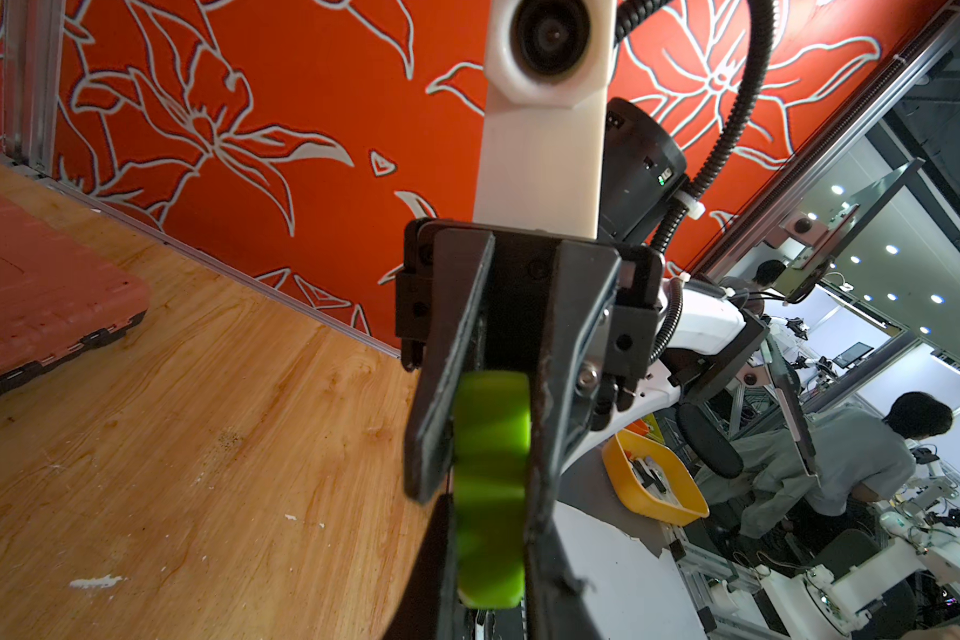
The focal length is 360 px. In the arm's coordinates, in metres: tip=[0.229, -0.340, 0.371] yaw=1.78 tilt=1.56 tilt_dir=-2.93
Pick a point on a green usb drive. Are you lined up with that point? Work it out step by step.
Green usb drive: at (491, 475)
Going straight down, the gripper lands at: (494, 510)
Error right in the picture ≈ -0.010 m
Error up in the picture ≈ -0.004 m
Picture right, in the arm's axes = (cos(yaw), sin(yaw)) = (cos(1.78), sin(1.78)) = (-0.208, 0.978)
Picture up, in the arm's axes = (-sin(yaw), cos(yaw)) = (-0.978, -0.208)
Move = error right × picture right + error up × picture up = -0.010 × (-0.208, 0.978) + (-0.004) × (-0.978, -0.208) = (0.006, -0.009) m
Goal = tip + move = (0.229, -0.340) + (0.006, -0.009) = (0.235, -0.349) m
Length of the move = √(0.006² + (-0.009)²) = 0.011 m
Lined up (within 0.02 m)? 0.011 < 0.02, so yes
